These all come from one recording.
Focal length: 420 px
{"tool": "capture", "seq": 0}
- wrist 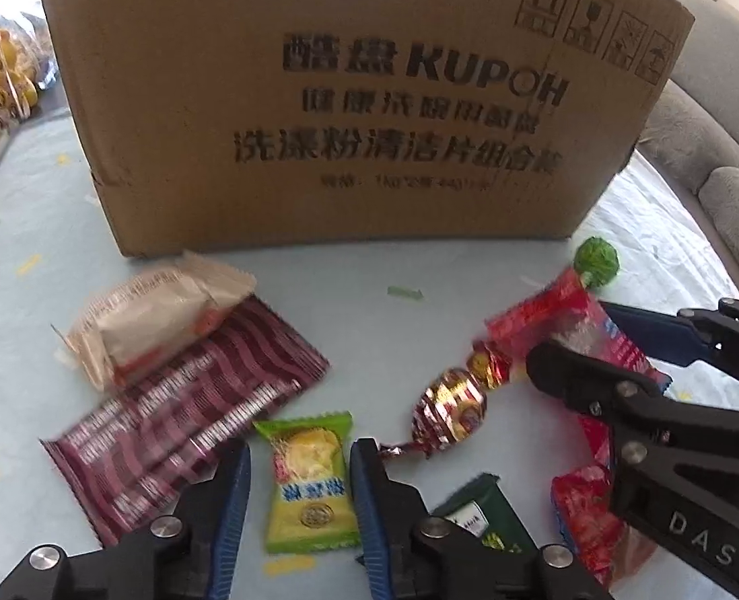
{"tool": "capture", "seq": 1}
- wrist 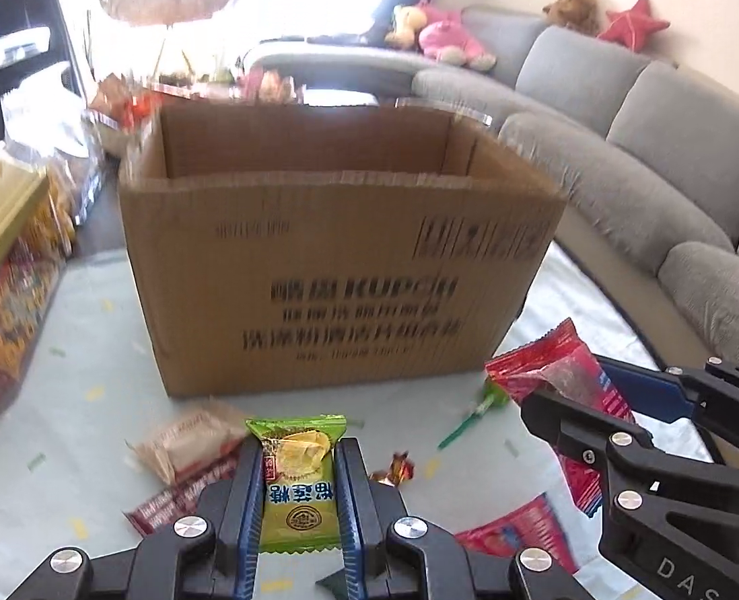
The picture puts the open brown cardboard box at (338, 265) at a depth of 20 centimeters.
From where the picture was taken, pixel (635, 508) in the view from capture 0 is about 7 centimeters away.
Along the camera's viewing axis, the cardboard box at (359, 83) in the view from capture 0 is 12 centimeters out.
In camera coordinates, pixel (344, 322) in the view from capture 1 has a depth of 23 centimeters.
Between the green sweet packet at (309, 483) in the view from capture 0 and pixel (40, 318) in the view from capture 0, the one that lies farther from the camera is pixel (40, 318) in the view from capture 0.
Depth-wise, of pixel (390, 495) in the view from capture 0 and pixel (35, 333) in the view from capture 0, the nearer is pixel (390, 495) in the view from capture 0.
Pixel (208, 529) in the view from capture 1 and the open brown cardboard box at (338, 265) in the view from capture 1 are 15 centimeters apart.
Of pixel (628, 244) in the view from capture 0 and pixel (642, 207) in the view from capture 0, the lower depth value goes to pixel (628, 244) in the view from capture 0.
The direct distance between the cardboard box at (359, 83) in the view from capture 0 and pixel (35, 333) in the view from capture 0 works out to 15 centimeters.
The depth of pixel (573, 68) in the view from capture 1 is 153 centimeters.
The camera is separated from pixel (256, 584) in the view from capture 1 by 16 centimeters.
